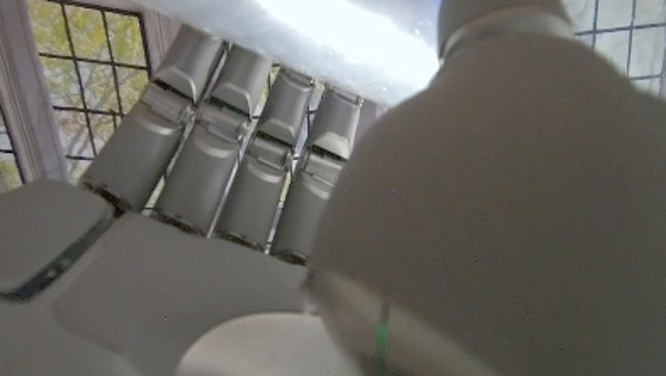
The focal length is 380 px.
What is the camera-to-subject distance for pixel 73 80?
0.483 metres

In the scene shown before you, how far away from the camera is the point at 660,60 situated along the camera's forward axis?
63.7 cm

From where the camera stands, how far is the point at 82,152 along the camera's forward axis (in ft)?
1.716

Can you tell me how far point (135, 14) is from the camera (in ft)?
1.534

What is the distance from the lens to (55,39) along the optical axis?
1.504 feet

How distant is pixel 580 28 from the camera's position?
598mm

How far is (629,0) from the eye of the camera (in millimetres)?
602
